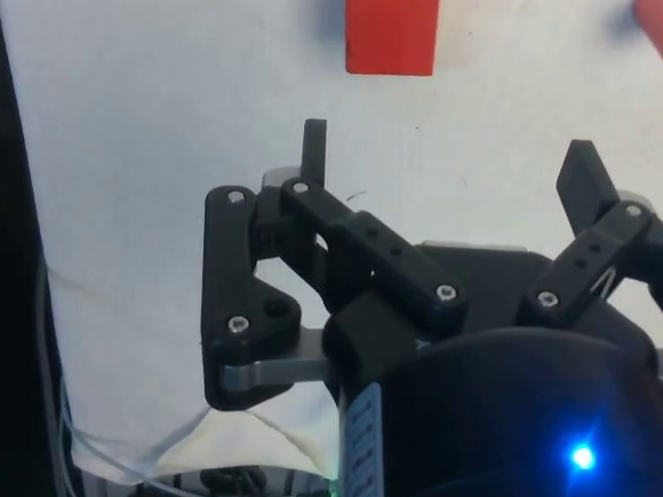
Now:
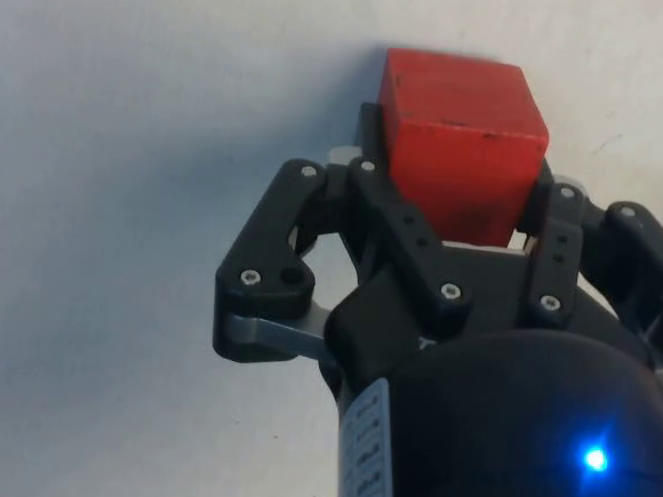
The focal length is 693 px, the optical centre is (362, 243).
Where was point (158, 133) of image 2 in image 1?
[215, 2]
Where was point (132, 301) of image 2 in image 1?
[202, 135]
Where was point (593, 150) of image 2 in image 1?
[519, 9]
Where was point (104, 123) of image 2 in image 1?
out of view
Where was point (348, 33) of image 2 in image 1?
out of view
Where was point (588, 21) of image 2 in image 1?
out of view
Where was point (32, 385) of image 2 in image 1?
[137, 204]
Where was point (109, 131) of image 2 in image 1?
[183, 2]
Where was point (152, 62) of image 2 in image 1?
out of view
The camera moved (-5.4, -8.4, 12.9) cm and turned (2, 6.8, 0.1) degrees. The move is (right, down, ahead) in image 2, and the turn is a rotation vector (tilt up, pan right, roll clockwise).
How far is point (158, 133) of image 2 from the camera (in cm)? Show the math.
In image 1: (215, 2)
Lens distortion: small
With the camera's turn undone = (215, 2) rotated by (-2, -6.8, -0.1) degrees = (128, 22)
Shift in y = 22 − 133 = -111 px
Pixels from centre = 22 − 243 = -221 px
Depth = (focal length × move down − pixels from centre × move ahead) ÷ shift = (693 × (-8.4) − (-221) × 12.9) ÷ (-111) = (-5821.2 − (-2850.9)) ÷ (-111) = -2970.3 ÷ (-111) = 26.8 cm
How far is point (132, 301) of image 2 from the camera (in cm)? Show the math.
In image 1: (202, 135)
Lens distortion: small
With the camera's turn undone = (202, 135) rotated by (-2, -6.8, -0.1) degrees = (113, 157)
Shift in y = 157 − 301 = -144 px
Pixels from centre = 157 − 243 = -86 px
Depth = (focal length × move down − pixels from centre × move ahead) ÷ shift = (693 × (-8.4) − (-86) × 12.9) ÷ (-144) = (-5821.2 − (-1109.4)) ÷ (-144) = -4711.8 ÷ (-144) = 32.7 cm
